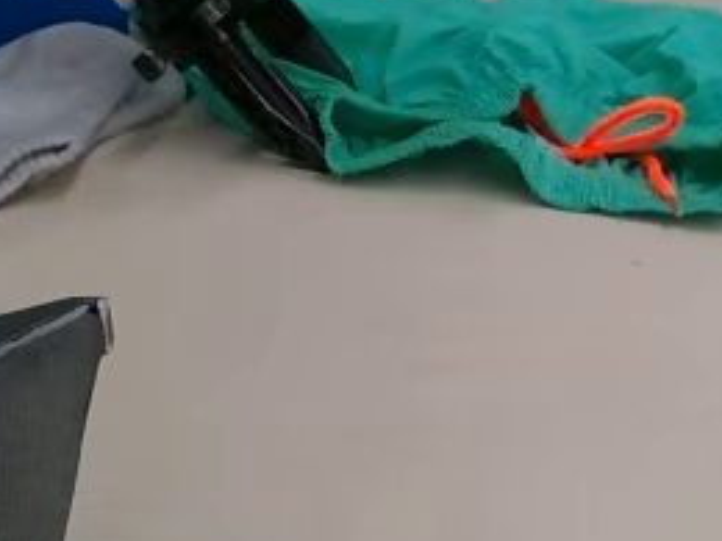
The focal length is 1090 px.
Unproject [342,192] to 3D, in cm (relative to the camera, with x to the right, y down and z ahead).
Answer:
(-0.7, -3.2, 45.7)

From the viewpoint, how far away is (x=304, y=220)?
433 mm

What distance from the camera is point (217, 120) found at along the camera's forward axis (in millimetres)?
529

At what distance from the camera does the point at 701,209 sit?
1.417ft

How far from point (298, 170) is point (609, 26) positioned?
0.874 ft

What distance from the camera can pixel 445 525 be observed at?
0.859 ft

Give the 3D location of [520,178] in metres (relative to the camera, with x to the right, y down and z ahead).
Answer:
(0.070, -0.040, 0.475)

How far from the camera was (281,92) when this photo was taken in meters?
0.45

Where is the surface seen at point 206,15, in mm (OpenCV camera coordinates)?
(-59, -98, 424)

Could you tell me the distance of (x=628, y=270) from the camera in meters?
0.40

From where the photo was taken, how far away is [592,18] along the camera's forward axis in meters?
0.66

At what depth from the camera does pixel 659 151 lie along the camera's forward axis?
46.0 centimetres

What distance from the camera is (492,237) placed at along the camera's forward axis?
419 millimetres
